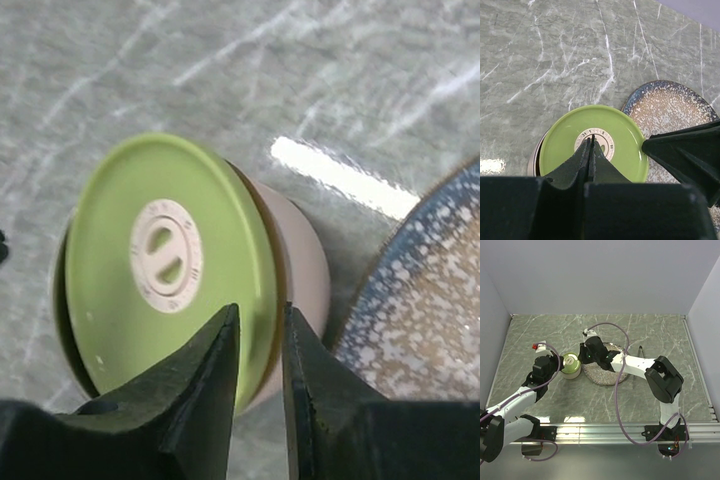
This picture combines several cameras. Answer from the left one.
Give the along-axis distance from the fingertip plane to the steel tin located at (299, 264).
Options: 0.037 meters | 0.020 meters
0.037 meters
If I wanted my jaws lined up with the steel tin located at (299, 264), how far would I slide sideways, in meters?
right 0.014 meters
